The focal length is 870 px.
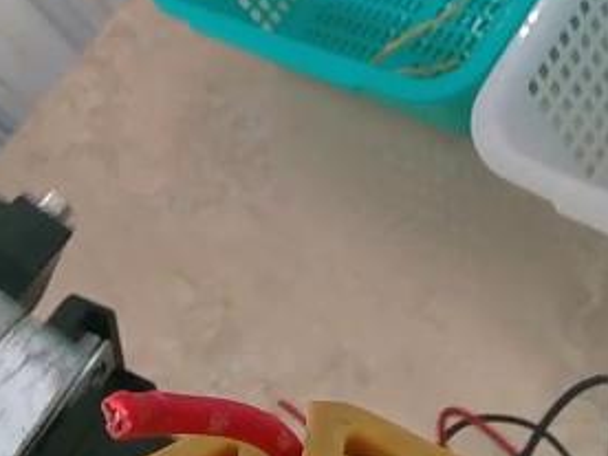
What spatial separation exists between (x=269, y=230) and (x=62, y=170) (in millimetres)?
212

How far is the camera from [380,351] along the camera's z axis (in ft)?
1.616

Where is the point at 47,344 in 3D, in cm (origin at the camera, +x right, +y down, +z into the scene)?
(-2.9, 1.3, 10.1)

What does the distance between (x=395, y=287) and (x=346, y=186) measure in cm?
8.2

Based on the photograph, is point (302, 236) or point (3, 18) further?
point (3, 18)

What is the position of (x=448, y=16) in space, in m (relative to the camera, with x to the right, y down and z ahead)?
(0.097, -0.142, 0.572)

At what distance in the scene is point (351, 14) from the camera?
61.8 cm

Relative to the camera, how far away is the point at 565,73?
16.95 inches

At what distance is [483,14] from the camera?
564mm

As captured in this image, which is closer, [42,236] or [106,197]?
[42,236]

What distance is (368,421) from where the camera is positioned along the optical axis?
91 millimetres

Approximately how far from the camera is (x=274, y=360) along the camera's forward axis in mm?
521

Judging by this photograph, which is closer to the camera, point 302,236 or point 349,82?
point 349,82

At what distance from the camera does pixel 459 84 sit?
419 mm

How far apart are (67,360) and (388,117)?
0.479 metres

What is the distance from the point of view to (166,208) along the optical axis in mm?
616

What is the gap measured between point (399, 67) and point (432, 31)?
1.29 inches

